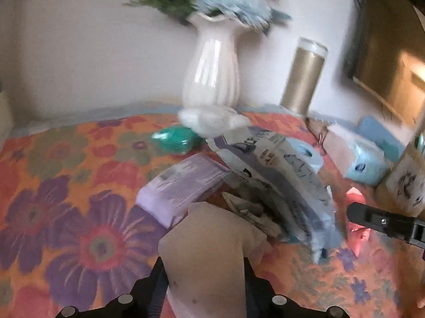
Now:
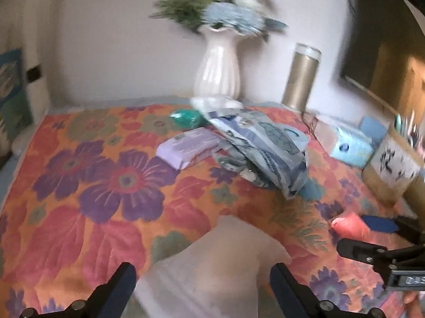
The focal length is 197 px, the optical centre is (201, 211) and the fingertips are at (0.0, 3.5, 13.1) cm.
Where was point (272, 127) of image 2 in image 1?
[298, 161]
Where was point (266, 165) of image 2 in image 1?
[291, 217]
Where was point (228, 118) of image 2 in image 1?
[244, 148]
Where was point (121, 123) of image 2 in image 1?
[92, 147]
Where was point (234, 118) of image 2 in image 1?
[253, 150]
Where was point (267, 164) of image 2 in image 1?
[293, 216]
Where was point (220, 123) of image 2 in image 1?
[233, 157]
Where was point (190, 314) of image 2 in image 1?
out of view
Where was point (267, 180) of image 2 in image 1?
[289, 235]
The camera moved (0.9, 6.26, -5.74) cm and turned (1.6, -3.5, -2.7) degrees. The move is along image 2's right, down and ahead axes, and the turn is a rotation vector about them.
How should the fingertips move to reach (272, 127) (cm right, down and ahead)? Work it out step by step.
In image 1: (298, 161)
Lens distortion: too large to triangulate
Estimated depth ≈ 19.7 cm
Right of the camera ≈ 8.0 cm
Down from the camera ≈ -9.5 cm
Offset = (right, down, depth) − fingertips = (8.0, -9.5, 19.7) − (0.0, 3.5, 13.1) = (8.0, -13.0, 6.6) cm
Is that point where the fingertips would close? no
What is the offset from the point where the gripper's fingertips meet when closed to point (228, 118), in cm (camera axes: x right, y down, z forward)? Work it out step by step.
In image 1: (244, 148)
Lens distortion: too large to triangulate
Estimated depth ≈ 19.3 cm
Right of the camera ≈ 3.0 cm
Down from the camera ≈ -10.0 cm
Offset = (right, down, depth) − fingertips = (3.0, -10.0, 19.3) − (0.0, 3.5, 13.1) = (3.0, -13.5, 6.2) cm
Is that point where the fingertips would close? no
